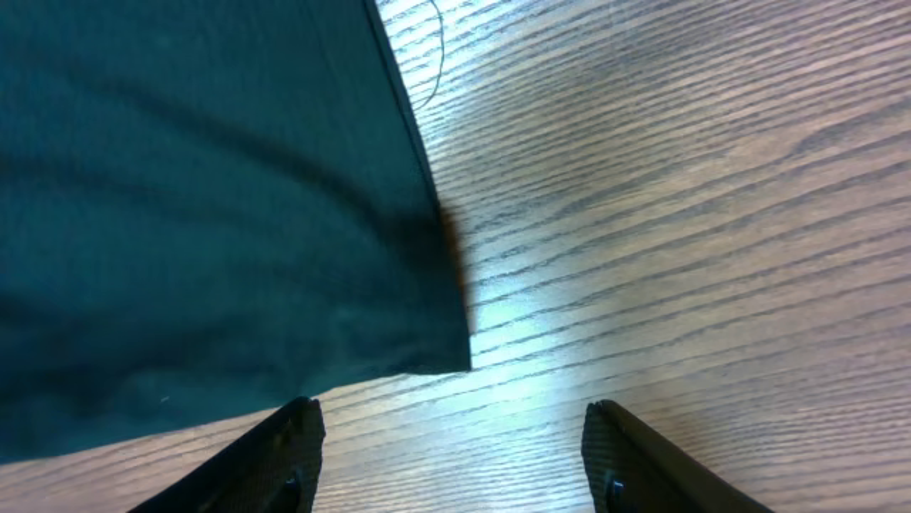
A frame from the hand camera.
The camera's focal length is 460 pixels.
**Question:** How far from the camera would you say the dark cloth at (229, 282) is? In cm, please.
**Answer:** 18.7 centimeters.

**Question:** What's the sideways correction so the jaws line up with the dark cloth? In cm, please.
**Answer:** 9.1 centimeters to the left.

